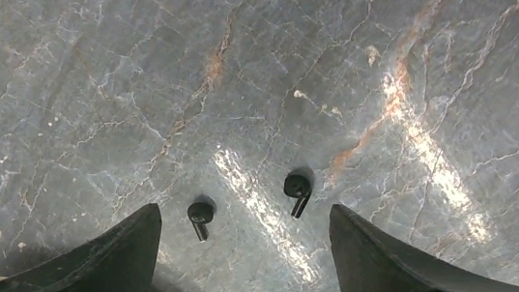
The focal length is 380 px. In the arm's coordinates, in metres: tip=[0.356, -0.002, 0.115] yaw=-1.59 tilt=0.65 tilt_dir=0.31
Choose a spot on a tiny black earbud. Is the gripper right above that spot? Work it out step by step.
Tiny black earbud: at (297, 186)
Spot straight below the gripper: (283, 152)
Error right in the picture ≈ 0.010 m
Error up in the picture ≈ -0.020 m
Picture right, in the arm's axes = (cos(yaw), sin(yaw)) = (cos(-1.59), sin(-1.59)) = (-0.019, -1.000)
Picture up, in the arm's axes = (-sin(yaw), cos(yaw)) = (1.000, -0.019)
Move = error right · picture right + error up · picture up = 0.010 · (-0.019, -1.000) + (-0.020) · (1.000, -0.019) = (-0.020, -0.010) m
New position = tip + move = (0.356, -0.002) + (-0.020, -0.010) = (0.336, -0.012) m
Distance to move = √((-0.020)² + (-0.010)²) = 0.022 m
Lined up (within 0.02 m)? 0.022 ≥ 0.02, so no
